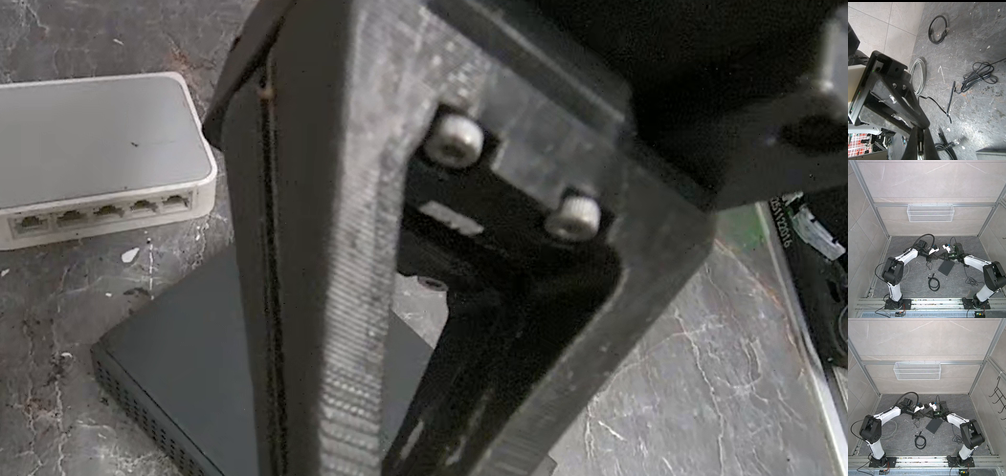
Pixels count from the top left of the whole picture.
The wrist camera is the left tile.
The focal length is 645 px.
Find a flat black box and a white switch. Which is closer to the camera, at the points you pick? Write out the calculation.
Flat black box: pixel (174, 392), depth ≈ 23.6 cm
White switch: pixel (82, 171), depth ≈ 27.8 cm
Depths: 23.6 < 27.8
Closer to the camera: flat black box
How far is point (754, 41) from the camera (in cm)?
7.8
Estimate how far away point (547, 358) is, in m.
0.091
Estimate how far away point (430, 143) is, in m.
0.077
